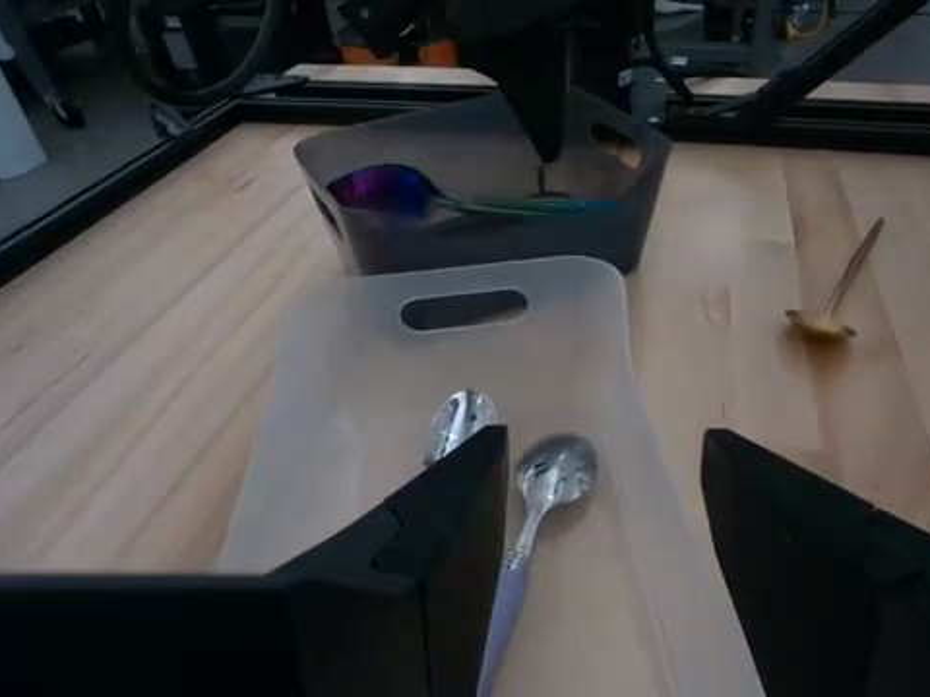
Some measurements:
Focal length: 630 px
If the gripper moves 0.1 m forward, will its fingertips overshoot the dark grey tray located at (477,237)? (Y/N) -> N.
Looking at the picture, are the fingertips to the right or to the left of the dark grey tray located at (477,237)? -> Right.
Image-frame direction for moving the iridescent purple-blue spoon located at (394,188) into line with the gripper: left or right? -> Right.
